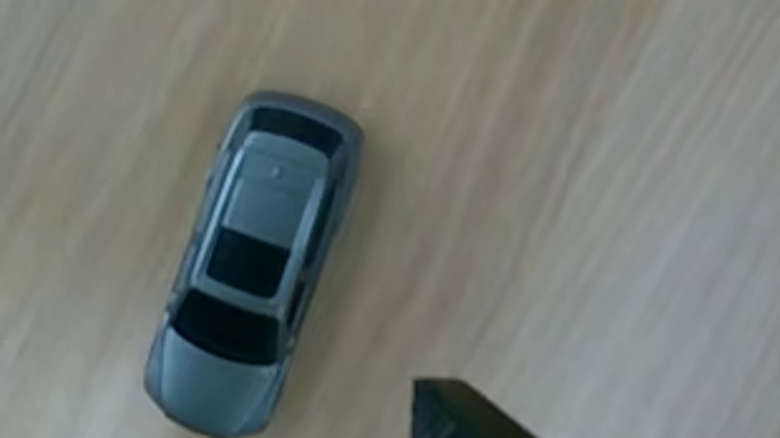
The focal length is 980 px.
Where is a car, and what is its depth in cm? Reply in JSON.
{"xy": [257, 265], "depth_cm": 18.1}
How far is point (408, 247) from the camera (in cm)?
20.0
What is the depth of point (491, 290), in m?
0.20
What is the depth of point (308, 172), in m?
0.18
